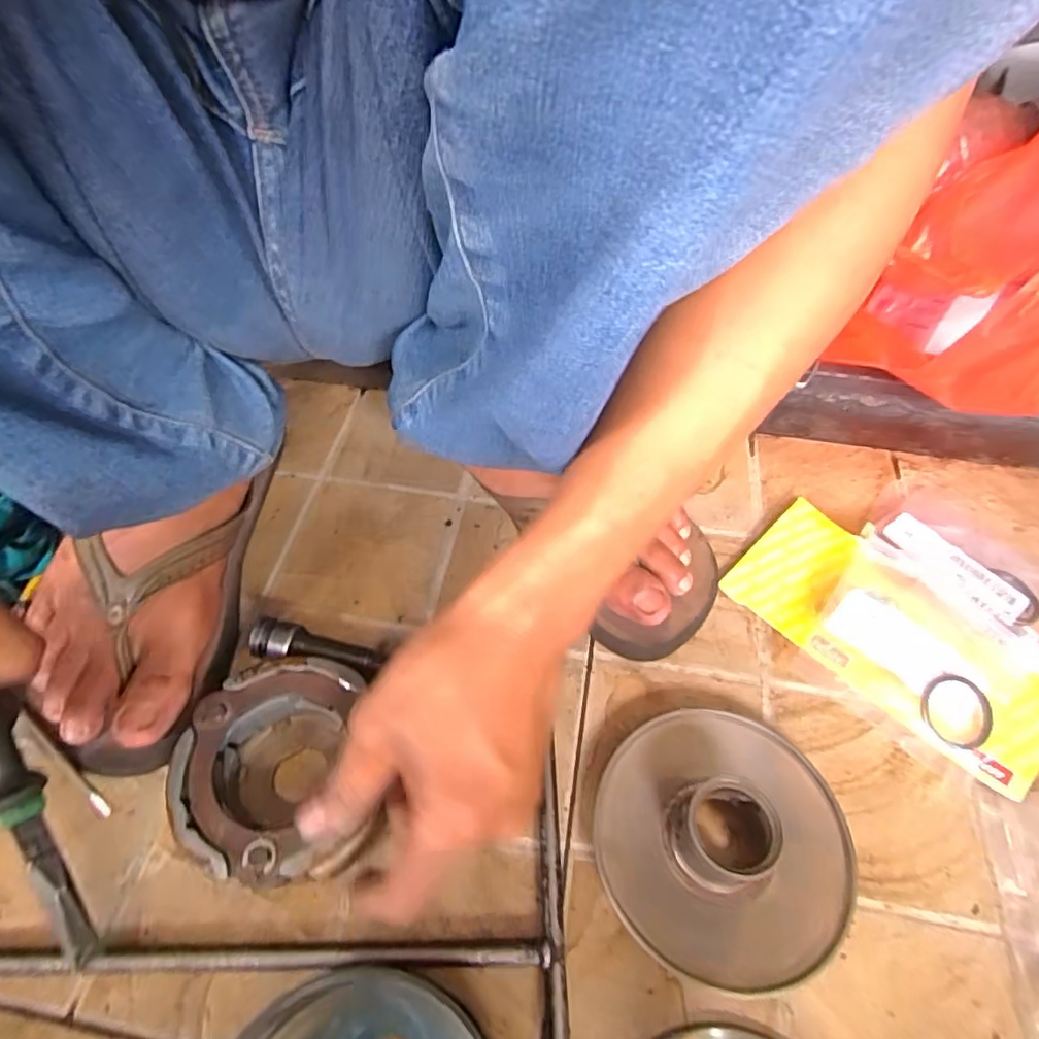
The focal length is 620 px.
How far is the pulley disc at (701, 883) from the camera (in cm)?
28.9
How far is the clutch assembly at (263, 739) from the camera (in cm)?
30.3
